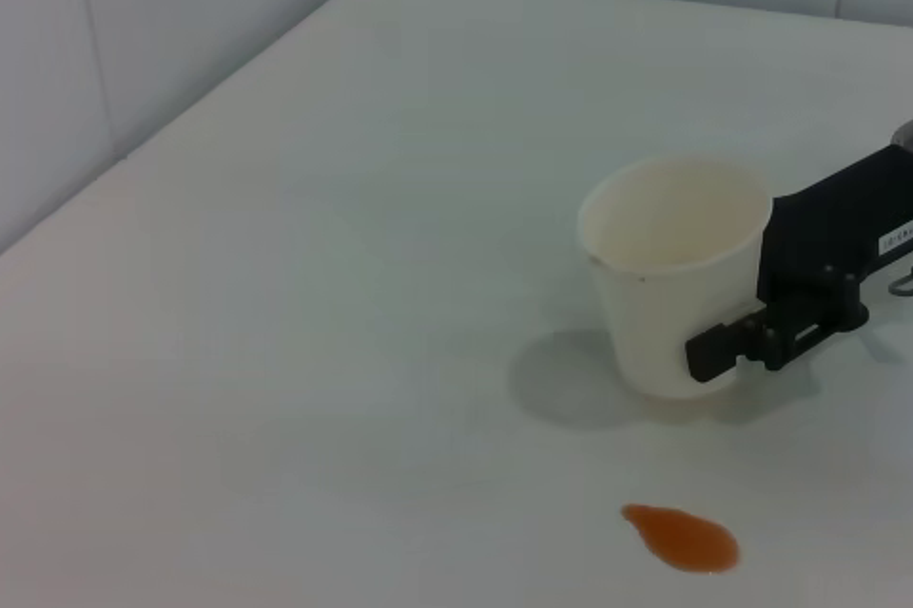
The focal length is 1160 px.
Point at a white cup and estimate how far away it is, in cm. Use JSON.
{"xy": [672, 225], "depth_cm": 47.8}
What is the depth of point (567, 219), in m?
0.626
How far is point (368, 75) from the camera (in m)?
0.779
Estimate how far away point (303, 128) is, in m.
0.702
